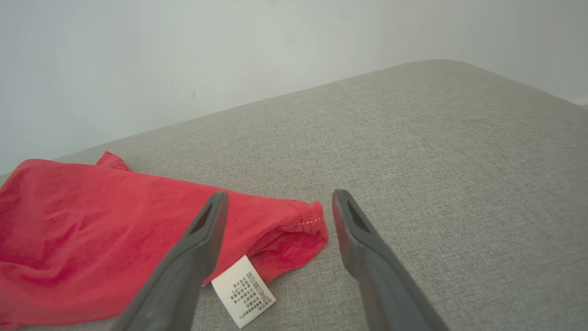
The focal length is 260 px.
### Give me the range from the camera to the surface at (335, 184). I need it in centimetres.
20.8

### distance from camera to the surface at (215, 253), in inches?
3.5

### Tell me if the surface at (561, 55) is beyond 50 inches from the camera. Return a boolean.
False

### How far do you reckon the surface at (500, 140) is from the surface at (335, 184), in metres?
0.141

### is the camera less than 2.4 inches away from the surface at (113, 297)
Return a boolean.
False

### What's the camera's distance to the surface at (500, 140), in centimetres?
21.6

